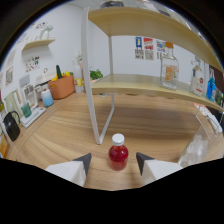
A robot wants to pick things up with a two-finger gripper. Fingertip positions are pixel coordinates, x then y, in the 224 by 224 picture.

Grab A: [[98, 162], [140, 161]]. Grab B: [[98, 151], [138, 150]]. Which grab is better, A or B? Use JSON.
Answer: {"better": "B", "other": "misses"}

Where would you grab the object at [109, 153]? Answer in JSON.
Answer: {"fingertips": [[108, 150], [129, 150]]}

